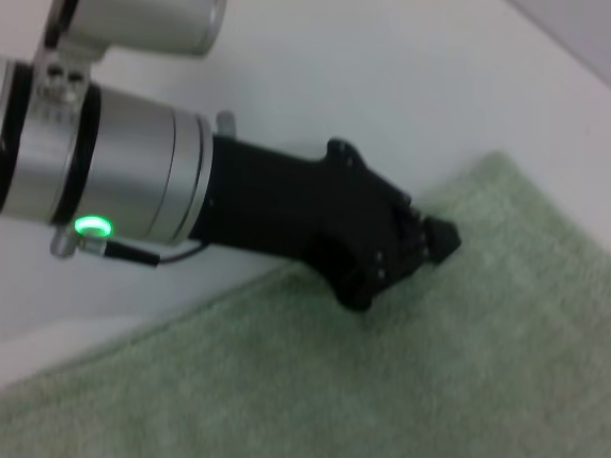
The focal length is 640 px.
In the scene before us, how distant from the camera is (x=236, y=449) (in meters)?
0.29

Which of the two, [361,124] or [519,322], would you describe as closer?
[519,322]

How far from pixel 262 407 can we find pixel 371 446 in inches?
2.08

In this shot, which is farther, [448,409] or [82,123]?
[448,409]

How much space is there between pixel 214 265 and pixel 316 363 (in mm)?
80

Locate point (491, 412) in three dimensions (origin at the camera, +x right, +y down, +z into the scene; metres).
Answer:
(0.088, 0.087, 0.307)

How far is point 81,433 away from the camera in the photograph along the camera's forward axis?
11.51 inches

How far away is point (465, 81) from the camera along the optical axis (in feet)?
1.44

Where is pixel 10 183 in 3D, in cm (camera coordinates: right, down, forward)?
(-9.9, -1.5, 22.0)

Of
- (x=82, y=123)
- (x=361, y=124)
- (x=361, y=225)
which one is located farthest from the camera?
(x=361, y=124)

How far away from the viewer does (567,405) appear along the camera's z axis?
31.2 cm

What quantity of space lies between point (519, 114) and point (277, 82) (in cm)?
16.1

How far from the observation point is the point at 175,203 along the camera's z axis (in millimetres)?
250

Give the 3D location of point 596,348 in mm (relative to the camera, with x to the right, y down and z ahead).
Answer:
(147, 61, 328)

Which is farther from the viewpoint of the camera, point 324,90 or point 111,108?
point 324,90

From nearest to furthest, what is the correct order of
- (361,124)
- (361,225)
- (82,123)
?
(82,123) < (361,225) < (361,124)

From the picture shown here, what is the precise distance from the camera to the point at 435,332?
1.076 ft

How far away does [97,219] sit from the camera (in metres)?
0.24

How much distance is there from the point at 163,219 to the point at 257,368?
0.327ft

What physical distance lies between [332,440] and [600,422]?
0.420ft

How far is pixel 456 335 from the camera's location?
1.076 ft

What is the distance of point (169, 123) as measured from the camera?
24.9 centimetres

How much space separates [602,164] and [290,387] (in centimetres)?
24.2
